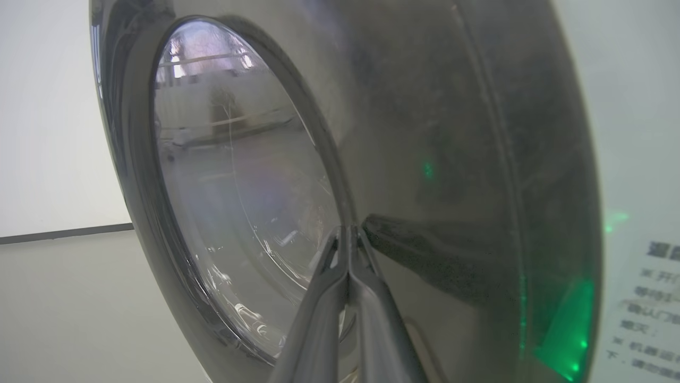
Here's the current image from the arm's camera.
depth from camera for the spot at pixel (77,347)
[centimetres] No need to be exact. The spot at pixel (77,347) sits about 66 centimetres away.
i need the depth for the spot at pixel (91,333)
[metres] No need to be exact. About 0.70 metres.
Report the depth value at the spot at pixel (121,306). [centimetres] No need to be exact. It's roughly 79 centimetres from the lens.
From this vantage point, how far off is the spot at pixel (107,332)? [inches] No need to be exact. About 28 inches.
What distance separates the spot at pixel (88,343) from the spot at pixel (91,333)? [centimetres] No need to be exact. Estimated: 3 centimetres.
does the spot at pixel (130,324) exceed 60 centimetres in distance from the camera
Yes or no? yes
